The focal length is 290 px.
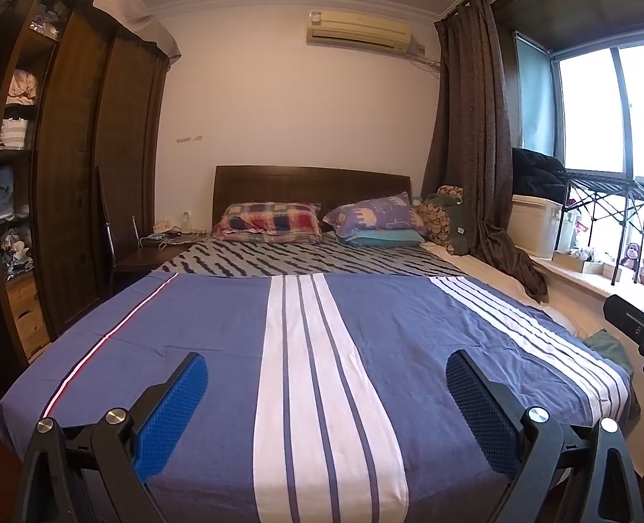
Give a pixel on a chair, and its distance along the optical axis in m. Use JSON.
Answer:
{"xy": [133, 256], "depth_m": 1.589}

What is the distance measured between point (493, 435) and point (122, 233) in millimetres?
2024

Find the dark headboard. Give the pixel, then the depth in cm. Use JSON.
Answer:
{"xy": [309, 184], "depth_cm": 212.7}

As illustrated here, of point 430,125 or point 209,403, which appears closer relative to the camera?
point 209,403

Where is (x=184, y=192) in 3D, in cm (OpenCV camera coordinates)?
(-109.4, -55.6, 210.7)

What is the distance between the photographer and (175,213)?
2136mm

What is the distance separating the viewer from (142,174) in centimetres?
190.3

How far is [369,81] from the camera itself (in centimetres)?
202.2

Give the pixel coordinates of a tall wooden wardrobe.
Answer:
(76,165)

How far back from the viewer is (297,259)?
1.441 meters

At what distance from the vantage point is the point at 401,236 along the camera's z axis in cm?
187.4

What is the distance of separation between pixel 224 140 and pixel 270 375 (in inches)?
79.86

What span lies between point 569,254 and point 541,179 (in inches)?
19.26

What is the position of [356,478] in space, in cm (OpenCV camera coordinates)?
(4.3, 28.1, 30.3)

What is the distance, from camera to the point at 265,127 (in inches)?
81.11

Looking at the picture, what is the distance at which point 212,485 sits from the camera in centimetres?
27.6

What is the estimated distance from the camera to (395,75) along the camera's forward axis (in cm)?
201.3

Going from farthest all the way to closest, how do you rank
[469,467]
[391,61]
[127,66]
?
[391,61] > [127,66] > [469,467]

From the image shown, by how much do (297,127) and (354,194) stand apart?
26.75 inches

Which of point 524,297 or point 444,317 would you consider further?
point 524,297
